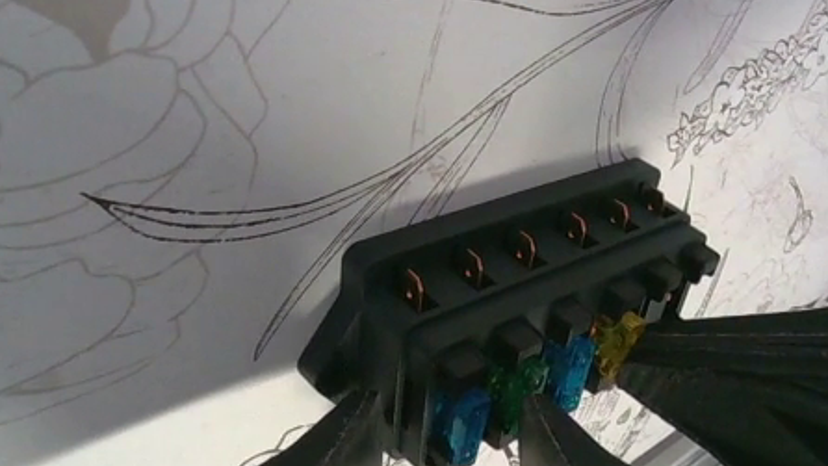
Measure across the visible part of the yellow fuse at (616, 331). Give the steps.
Real size: about 1.4 cm
Endpoints: (597, 364), (628, 313)
Size in pixels = sqrt((628 - 597)^2 + (364 - 313)^2) = 60 px
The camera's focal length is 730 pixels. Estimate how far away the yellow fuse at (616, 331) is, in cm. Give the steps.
Distance = focal length * real size / size in pixels = 730 * 1.4 / 60 = 17.0 cm
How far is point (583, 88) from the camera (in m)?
0.164
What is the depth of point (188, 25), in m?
0.101
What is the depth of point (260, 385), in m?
0.149
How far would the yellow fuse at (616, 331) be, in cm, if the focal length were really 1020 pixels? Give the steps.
Distance = focal length * real size / size in pixels = 1020 * 1.4 / 60 = 23.8 cm
